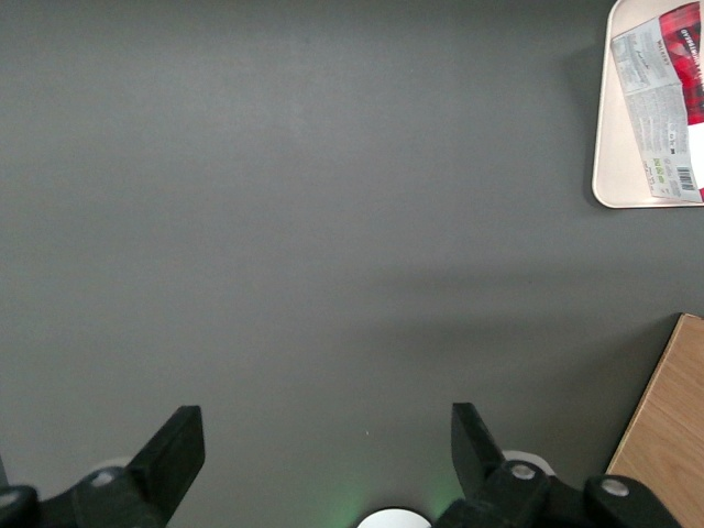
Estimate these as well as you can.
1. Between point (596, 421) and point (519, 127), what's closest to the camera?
Point (519, 127)
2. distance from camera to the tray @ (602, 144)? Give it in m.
0.566 metres
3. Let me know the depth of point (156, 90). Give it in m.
0.573 metres
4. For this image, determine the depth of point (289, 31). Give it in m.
0.549 metres
